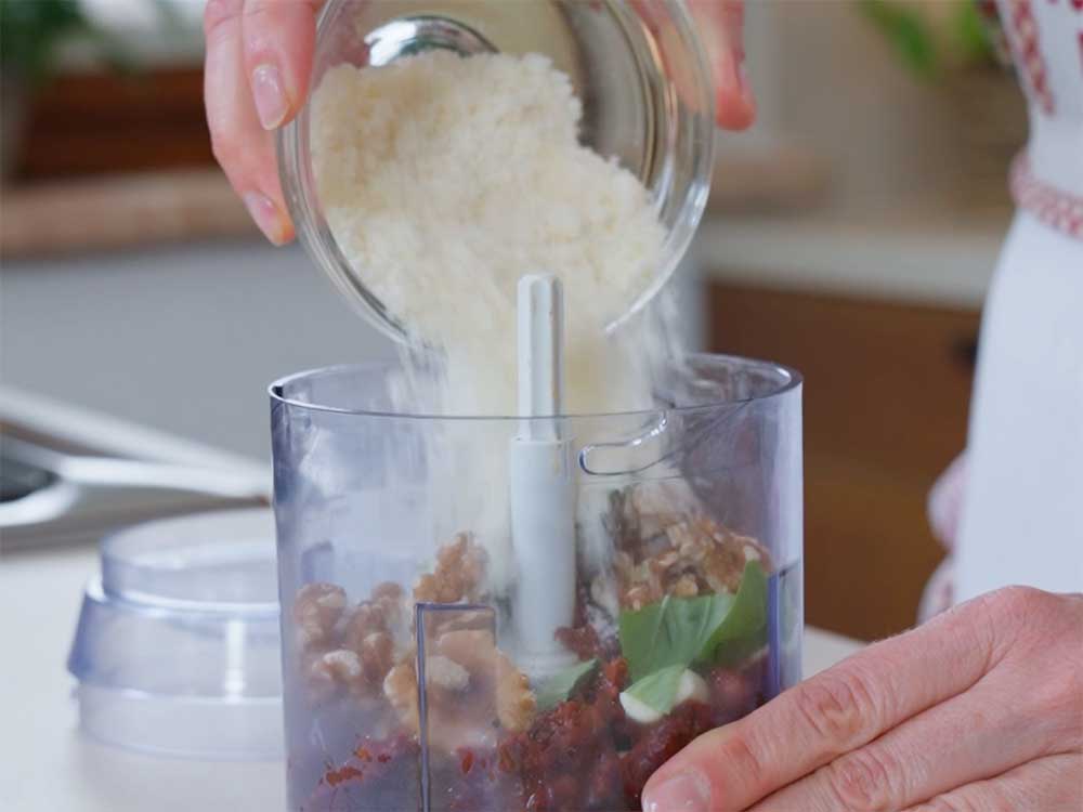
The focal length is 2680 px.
Input: Give the true size of the bowl rim seen at (731, 362) along its longest axis. Answer in cm. Number only.
Output: 11.3
